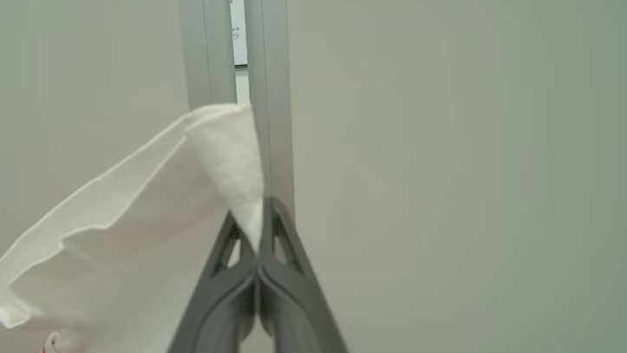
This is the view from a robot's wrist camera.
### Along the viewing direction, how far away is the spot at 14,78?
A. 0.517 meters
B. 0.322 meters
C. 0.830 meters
B

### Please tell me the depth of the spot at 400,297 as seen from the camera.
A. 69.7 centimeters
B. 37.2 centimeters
B

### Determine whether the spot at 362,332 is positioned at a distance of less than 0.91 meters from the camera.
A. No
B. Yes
B

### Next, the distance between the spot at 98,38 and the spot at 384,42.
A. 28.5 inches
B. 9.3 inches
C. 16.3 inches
B

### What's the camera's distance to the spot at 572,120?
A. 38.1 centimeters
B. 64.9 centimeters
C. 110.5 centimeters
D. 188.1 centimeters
A

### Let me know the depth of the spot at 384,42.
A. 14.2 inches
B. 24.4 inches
A

